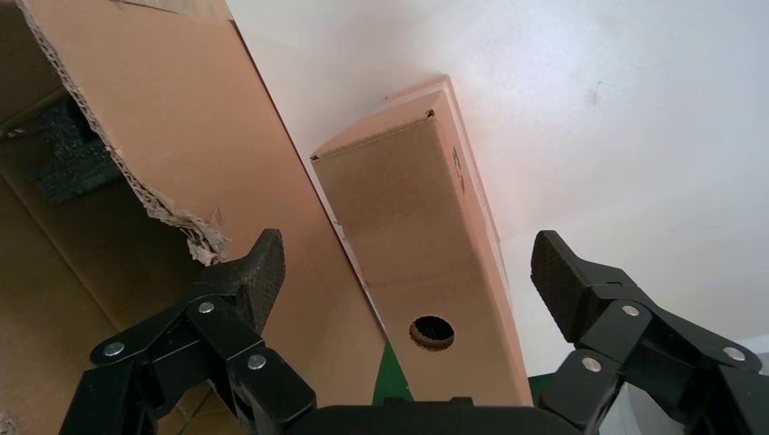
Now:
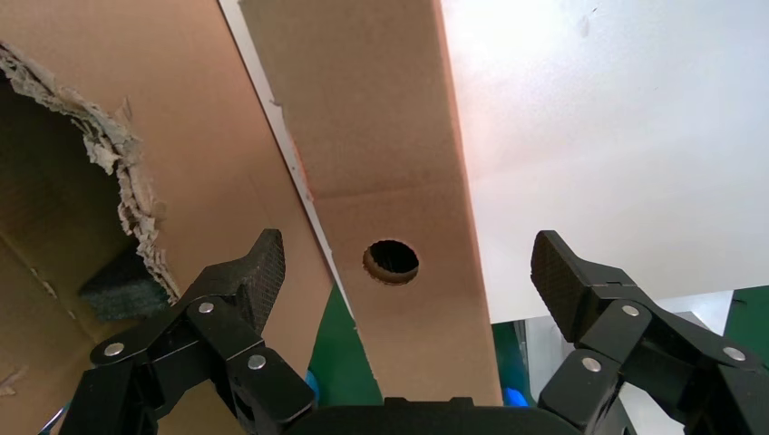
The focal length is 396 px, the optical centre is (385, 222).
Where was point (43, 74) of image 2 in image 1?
[166, 202]
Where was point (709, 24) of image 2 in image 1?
[709, 83]
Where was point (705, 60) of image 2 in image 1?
[712, 113]
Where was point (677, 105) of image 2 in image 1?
[694, 154]
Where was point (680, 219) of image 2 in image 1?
[722, 258]
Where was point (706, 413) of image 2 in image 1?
on the gripper
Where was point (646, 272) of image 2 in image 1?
[696, 312]
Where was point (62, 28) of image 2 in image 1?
[176, 164]
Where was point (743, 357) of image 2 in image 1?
on the gripper
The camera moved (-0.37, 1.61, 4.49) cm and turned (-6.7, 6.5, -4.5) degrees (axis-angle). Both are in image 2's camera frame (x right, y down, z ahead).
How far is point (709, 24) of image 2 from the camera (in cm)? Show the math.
Match in image 1: (709, 83)
Lens distortion: small
Without the rotation = (709, 83) rotated by (6.7, -6.5, 4.5) degrees = (663, 66)
Parallax in x = 663 - 709 = -46 px
Pixels from centre = 663 - 385 = 278 px
Depth = (focal length * move right - pixels from centre * move ahead) / parallax = (396 * (-0.37) - 278 * 4.49) / (-46) = (-146.52 - 1248.22) / (-46) = -1394.74 / (-46) = 30.3 cm
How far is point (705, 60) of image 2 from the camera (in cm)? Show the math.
Match in image 1: (712, 113)
Lens distortion: small
Without the rotation = (712, 113) rotated by (6.7, -6.5, 4.5) degrees = (661, 96)
Parallax in x = 661 - 705 = -44 px
Pixels from centre = 661 - 385 = 276 px
Depth = (focal length * move right - pixels from centre * move ahead) / parallax = (396 * (-0.37) - 276 * 4.49) / (-44) = (-146.52 - 1239.24) / (-44) = -1385.76 / (-44) = 31.5 cm
